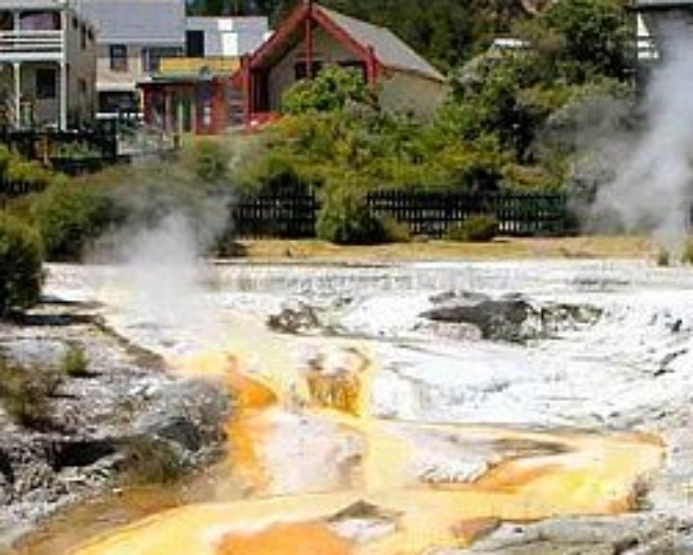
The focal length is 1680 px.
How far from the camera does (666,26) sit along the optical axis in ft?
191

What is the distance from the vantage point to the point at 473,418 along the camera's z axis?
22519 mm

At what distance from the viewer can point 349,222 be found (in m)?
37.3

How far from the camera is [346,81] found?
51554 mm

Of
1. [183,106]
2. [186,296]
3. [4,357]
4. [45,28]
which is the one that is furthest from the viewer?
[183,106]

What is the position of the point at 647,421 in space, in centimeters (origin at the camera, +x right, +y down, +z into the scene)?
(400, 191, 2226)

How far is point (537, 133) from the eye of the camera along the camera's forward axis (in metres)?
45.4

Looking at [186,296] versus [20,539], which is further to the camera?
[186,296]

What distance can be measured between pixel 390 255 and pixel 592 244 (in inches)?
191

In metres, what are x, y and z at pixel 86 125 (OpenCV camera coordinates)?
(-8.56, -5.00, 55.31)

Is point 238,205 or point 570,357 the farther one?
point 238,205

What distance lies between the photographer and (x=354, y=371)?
2364cm

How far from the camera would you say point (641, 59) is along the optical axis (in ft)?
163

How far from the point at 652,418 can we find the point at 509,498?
499cm

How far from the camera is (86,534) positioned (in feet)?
56.1

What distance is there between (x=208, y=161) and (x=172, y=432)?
61.3 ft

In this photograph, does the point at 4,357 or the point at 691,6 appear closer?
the point at 4,357

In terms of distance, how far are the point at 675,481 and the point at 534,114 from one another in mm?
27910

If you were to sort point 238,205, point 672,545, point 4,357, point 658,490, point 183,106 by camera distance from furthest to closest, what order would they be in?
point 183,106 > point 238,205 > point 4,357 > point 658,490 > point 672,545

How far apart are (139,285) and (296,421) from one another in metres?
9.19

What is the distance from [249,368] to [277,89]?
3558cm

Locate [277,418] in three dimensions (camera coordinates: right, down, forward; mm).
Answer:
(-896, 1828, 21680)

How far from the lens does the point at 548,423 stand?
22.2m
